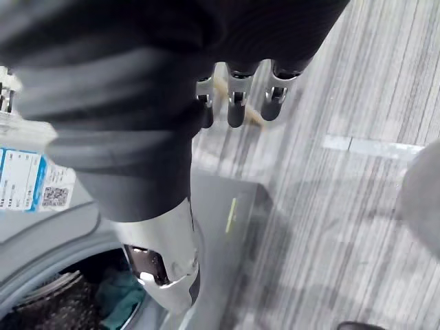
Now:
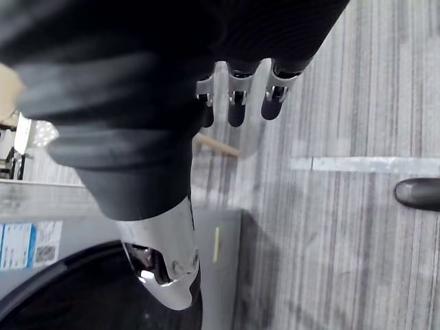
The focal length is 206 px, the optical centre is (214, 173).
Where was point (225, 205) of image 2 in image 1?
[239, 177]
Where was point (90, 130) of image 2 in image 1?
on the gripper
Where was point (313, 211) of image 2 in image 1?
[340, 195]
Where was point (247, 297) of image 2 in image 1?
[249, 271]
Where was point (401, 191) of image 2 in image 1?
out of view
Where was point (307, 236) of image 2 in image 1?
[327, 221]
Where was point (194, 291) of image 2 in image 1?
on the gripper
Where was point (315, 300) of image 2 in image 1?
[323, 284]
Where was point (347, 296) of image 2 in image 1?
[359, 285]
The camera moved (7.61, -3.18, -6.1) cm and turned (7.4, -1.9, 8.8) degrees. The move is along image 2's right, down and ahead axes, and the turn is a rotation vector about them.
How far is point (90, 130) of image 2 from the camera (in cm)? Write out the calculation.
Same point in image 1: it moves with the camera, so can't triangulate
Depth ≈ 4.4 cm
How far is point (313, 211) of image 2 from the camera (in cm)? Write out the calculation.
Same point in image 1: (340, 195)
Lens distortion: small
With the camera's turn undone = (340, 195) rotated by (-7.4, 1.9, -8.8) degrees = (356, 202)
Disparity in x = 356 - 313 = 43 px
Pixels from centre = 356 - 214 = 142 px
Depth = (focal length * move right - pixels from centre * move ahead) / disparity = (206 * 7.61 - 142 * (-6.1)) / 43 = (1567.66 - (-866.2)) / 43 = 2433.86 / 43 = 56.6 cm
